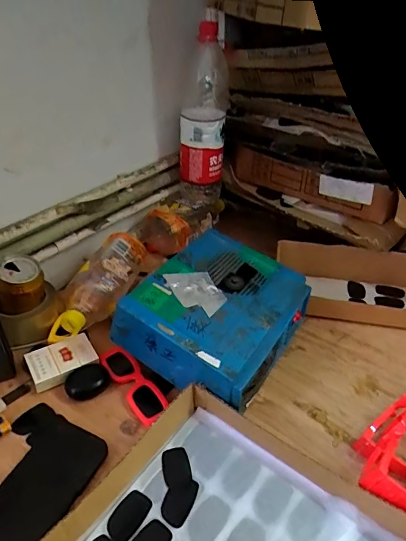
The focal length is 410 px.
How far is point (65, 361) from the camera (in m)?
0.57
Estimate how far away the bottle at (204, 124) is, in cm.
79.1
